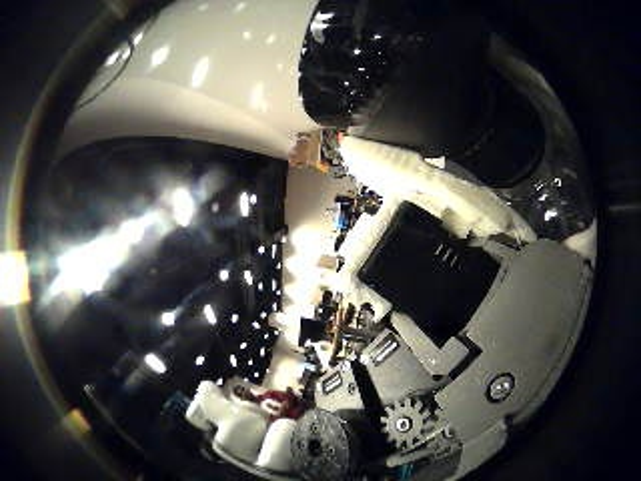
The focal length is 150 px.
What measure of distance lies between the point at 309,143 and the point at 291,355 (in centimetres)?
802.5

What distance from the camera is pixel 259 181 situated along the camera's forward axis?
472.2 centimetres

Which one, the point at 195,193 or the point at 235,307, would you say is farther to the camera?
the point at 235,307

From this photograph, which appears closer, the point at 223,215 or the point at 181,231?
the point at 181,231

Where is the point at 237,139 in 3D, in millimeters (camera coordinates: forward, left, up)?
(2490, 1618, 1965)

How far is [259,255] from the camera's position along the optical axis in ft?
17.643

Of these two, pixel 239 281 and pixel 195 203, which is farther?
pixel 239 281

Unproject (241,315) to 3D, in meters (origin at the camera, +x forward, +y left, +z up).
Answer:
(4.658, 2.715, -2.803)

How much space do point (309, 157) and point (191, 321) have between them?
443.5 cm

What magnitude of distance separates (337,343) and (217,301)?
152.95 inches

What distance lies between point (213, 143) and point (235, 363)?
691.1cm

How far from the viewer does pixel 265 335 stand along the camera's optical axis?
19.900ft

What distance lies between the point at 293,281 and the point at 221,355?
4121 mm

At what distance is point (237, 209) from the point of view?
403.7 cm

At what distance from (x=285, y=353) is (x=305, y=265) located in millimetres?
4476

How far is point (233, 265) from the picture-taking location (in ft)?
13.656

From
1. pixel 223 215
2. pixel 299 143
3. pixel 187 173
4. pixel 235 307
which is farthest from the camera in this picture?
pixel 235 307

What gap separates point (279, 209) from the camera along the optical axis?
20.304ft

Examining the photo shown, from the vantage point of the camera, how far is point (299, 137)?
2.029 meters

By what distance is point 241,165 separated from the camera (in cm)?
383.0

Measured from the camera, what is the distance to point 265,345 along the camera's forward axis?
605.6 centimetres

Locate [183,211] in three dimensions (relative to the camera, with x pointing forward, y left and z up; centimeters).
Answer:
(232.8, 264.3, 50.0)

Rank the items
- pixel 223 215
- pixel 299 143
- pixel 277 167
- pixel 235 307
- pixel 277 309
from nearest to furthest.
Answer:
pixel 299 143, pixel 223 215, pixel 235 307, pixel 277 167, pixel 277 309
